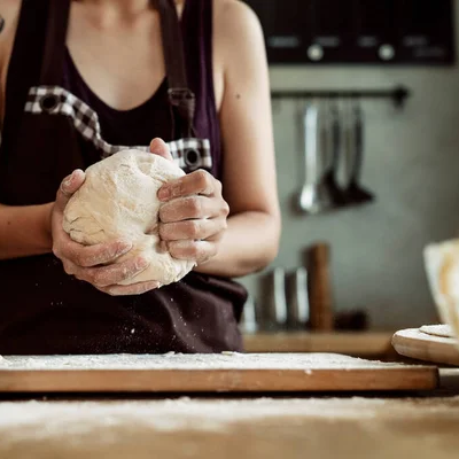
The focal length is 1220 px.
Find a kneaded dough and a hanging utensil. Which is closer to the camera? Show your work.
Kneaded dough: pixel (126, 211), depth ≈ 160.4 cm
Hanging utensil: pixel (310, 164), depth ≈ 326.7 cm
Depths: 160.4 < 326.7
Closer: kneaded dough
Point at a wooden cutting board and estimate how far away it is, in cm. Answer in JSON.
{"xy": [192, 374], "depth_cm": 137.5}
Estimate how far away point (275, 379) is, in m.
1.376
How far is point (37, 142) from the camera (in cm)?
179.7
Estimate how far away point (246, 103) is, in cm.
187.6
